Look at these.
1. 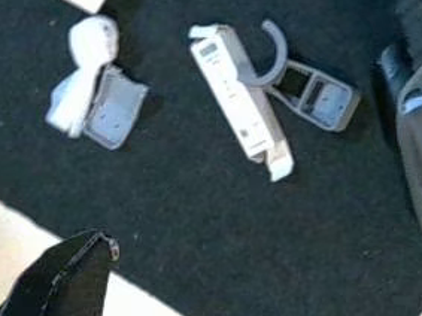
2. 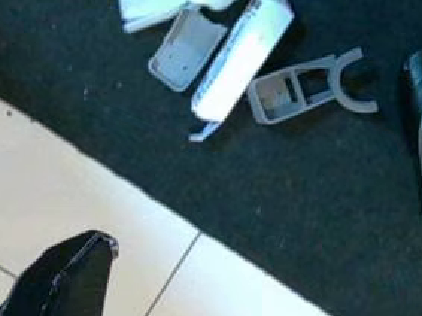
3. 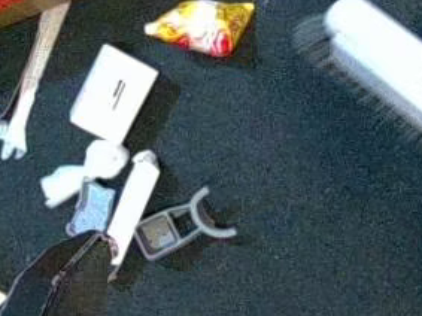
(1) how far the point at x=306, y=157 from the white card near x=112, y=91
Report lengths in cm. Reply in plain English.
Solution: 24.3 cm
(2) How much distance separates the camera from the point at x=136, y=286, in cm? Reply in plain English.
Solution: I'd say 76.5 cm.
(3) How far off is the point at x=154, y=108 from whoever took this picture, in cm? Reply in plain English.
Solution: It's 77.4 cm away.
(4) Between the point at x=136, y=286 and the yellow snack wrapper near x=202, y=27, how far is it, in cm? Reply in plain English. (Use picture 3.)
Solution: Close to 32.9 cm.
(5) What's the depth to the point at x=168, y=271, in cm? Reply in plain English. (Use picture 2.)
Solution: I'd say 68.7 cm.
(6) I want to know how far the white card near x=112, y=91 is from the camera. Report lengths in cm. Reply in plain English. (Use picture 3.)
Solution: Estimated at 73.2 cm.
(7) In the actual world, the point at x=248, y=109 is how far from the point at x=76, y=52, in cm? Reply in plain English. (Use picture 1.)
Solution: About 18.2 cm, straight-line.
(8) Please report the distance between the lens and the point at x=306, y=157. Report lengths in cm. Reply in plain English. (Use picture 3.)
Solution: 70.4 cm from the camera.
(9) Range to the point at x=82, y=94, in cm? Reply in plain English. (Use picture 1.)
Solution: 64.0 cm from the camera.
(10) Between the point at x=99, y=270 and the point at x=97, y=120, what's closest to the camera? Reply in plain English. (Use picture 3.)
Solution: The point at x=99, y=270, I think.
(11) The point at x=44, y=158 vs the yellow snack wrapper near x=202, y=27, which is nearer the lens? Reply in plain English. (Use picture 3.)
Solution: The yellow snack wrapper near x=202, y=27 is closer to the camera.
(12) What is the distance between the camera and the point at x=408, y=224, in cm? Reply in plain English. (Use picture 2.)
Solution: Its depth is about 62.5 cm.
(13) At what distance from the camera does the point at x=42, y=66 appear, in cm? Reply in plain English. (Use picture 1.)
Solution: It's about 66.0 cm away.
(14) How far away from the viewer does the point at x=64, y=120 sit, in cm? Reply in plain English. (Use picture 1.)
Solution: It's roughly 65.4 cm from the lens.
